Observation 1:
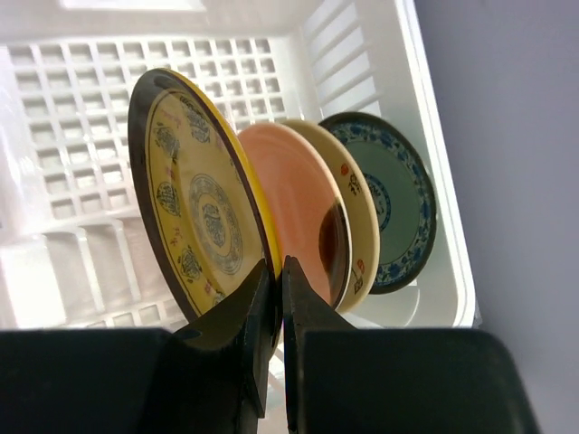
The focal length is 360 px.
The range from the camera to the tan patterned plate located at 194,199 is 7.9 inches.
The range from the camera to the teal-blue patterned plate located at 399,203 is 10.6 inches.
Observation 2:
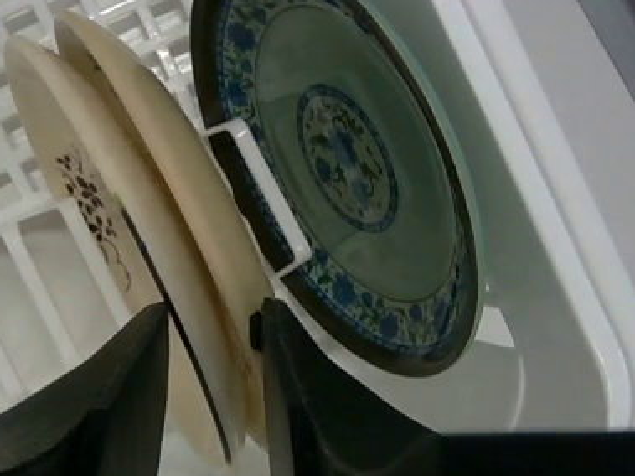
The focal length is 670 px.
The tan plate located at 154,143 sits 5.7 inches from the camera.
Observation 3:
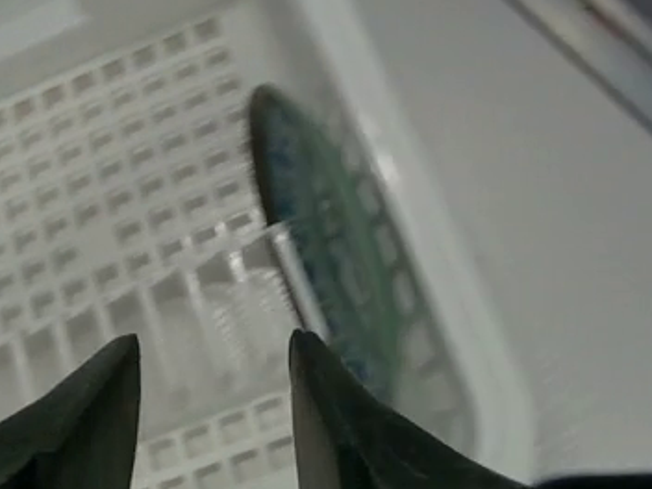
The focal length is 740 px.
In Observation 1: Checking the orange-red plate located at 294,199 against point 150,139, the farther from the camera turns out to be the orange-red plate located at 294,199.
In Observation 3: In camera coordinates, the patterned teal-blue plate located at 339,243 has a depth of 11.8 inches.
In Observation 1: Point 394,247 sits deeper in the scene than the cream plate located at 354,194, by 2.5 inches.
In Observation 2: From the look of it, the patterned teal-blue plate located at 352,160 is 8.1 inches from the camera.
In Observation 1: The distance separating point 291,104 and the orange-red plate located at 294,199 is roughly 6.0 inches.
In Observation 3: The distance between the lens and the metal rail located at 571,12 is 16.6 inches.
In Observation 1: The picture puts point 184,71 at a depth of 12.4 inches.
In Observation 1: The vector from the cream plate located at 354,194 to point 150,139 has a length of 4.8 inches.
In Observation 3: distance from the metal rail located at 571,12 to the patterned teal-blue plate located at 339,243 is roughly 8.6 inches
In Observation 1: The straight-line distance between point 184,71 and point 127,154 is 3.6 inches.
